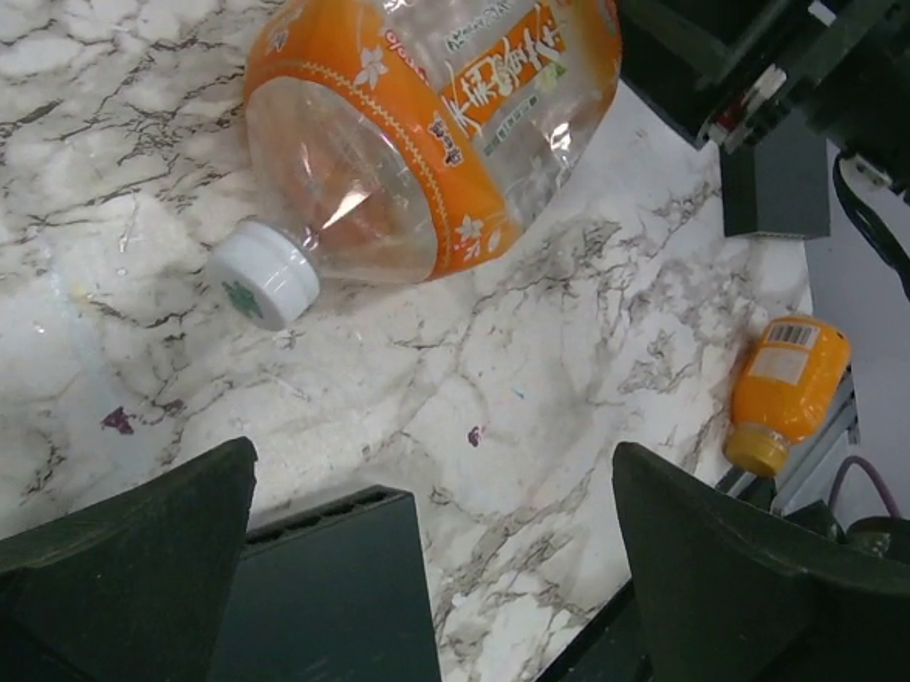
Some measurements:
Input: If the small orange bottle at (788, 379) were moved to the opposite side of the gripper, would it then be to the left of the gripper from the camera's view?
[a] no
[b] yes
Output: b
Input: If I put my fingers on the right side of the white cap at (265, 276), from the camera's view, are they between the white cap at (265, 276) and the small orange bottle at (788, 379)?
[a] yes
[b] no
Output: a
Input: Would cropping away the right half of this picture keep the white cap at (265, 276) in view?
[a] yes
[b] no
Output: a
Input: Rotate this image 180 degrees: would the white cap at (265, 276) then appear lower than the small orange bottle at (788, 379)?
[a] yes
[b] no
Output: a
